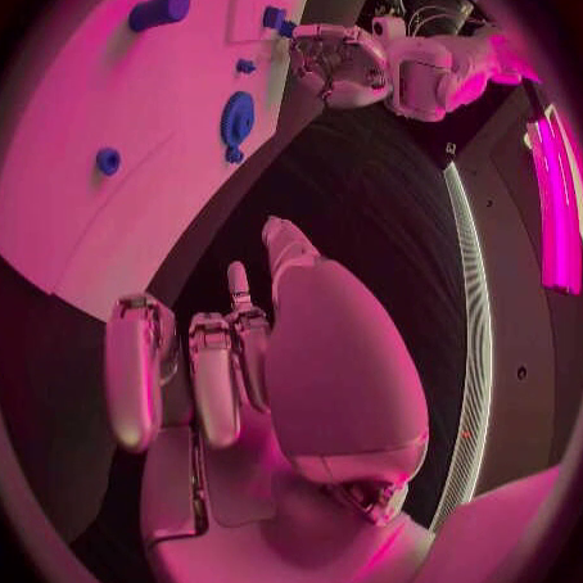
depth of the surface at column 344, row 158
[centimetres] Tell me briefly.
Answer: 97 centimetres.
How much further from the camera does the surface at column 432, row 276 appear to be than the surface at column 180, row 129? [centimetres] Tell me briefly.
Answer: Looks like 96 centimetres.
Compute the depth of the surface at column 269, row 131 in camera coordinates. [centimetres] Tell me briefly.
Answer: 27 centimetres from the camera.
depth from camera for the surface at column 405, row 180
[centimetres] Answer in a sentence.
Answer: It's about 119 centimetres away.
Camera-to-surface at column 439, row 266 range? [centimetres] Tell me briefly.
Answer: 115 centimetres, roughly.
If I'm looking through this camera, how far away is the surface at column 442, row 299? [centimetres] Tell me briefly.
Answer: 108 centimetres, roughly.
